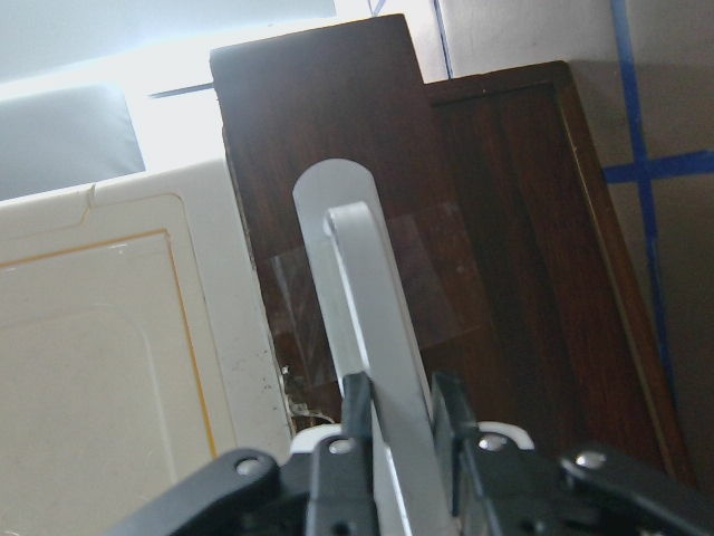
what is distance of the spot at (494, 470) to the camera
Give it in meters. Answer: The camera is 0.101 m from the spot at (494, 470).
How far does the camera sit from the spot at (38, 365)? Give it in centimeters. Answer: It's 26.2 cm away.
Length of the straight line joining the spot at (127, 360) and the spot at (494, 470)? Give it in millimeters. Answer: Approximately 224 mm.
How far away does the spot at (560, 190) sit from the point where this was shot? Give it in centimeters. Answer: It's 29.6 cm away.
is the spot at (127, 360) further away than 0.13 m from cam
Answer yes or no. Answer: yes
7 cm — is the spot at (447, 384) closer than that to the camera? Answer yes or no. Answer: no
